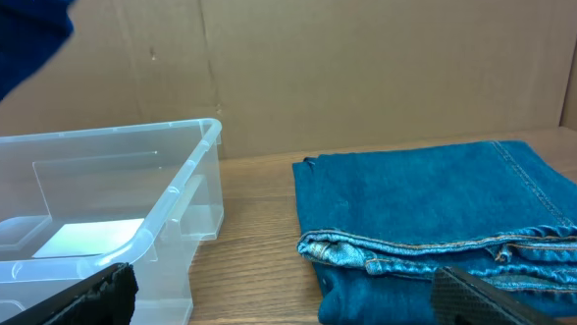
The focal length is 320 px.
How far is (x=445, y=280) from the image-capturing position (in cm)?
8.9

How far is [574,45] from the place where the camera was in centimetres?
59.7

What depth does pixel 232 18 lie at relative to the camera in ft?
1.781

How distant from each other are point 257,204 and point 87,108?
38.1 cm

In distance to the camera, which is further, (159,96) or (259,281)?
(159,96)

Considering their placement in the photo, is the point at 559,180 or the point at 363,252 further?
the point at 559,180

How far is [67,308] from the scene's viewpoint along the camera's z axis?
0.066 metres

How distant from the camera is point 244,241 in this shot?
0.407m

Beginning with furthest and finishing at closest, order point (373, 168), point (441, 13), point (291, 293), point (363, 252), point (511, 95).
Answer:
point (511, 95) > point (441, 13) > point (373, 168) > point (291, 293) > point (363, 252)

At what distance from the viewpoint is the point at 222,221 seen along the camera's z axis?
446 mm

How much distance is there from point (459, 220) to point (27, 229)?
582mm

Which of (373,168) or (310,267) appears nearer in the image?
(310,267)

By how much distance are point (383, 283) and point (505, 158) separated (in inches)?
10.01

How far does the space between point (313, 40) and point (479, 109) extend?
1.177 ft

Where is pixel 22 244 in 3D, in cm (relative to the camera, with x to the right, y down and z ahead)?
(-37.2, 11.5, 43.2)

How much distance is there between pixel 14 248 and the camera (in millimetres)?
427

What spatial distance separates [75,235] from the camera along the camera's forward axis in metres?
0.443

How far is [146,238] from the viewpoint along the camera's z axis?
0.208 meters

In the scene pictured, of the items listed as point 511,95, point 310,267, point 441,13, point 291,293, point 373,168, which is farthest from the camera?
point 511,95

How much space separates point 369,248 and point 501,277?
108 millimetres

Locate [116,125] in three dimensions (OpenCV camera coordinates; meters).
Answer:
(-0.330, -0.071, 0.601)

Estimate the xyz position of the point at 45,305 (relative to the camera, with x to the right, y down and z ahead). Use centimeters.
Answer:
(-5.0, 3.0, 6.4)

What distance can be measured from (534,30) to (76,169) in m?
0.807
